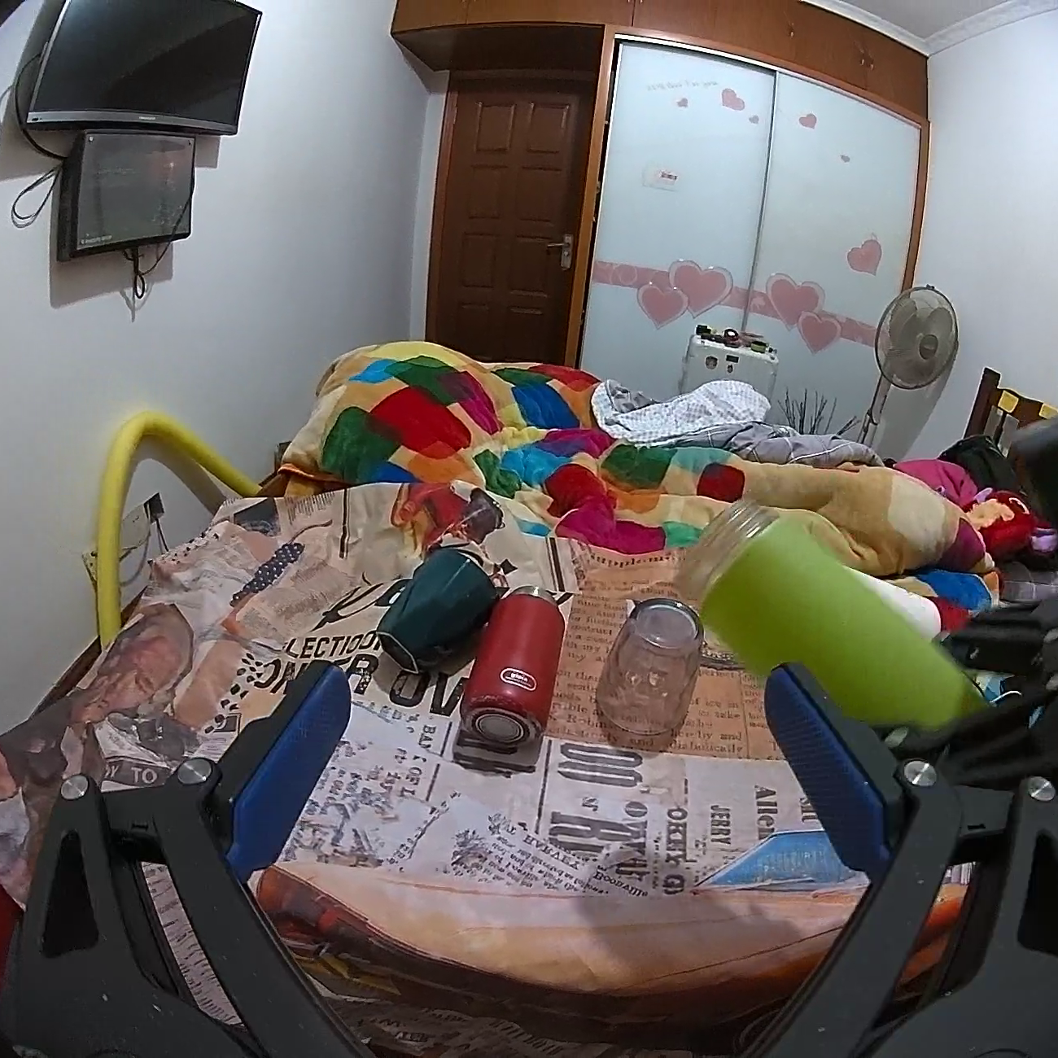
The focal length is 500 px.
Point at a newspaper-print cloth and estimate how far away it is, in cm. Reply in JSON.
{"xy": [474, 814], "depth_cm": 28.2}
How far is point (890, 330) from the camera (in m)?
1.427
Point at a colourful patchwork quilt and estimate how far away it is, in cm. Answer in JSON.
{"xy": [522, 439], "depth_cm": 99.6}
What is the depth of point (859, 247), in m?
1.706
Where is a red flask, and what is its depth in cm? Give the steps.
Position in the image: (516, 666)
Edges: (470, 669), (554, 689)
Span in the image = sqrt((554 - 470)^2 + (689 - 669)^2) = 86 px
Physical span ≈ 5.8 cm
Depth = focal length * physical span / span in the image = 500 * 5.8 / 86 = 33.7 cm
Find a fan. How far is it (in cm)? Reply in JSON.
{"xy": [915, 343], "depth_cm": 141.6}
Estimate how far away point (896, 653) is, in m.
0.151
